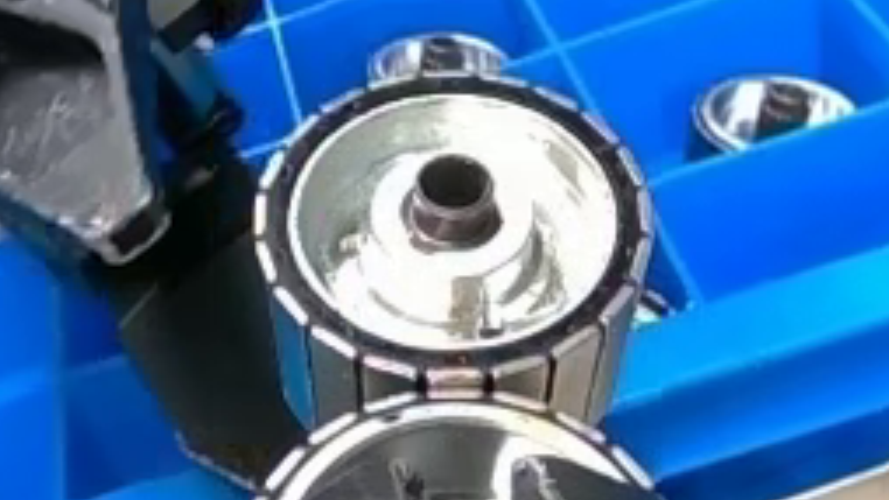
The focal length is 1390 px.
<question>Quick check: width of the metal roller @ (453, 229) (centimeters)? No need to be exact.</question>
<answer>3 centimeters</answer>
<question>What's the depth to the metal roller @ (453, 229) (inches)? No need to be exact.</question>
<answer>4 inches</answer>
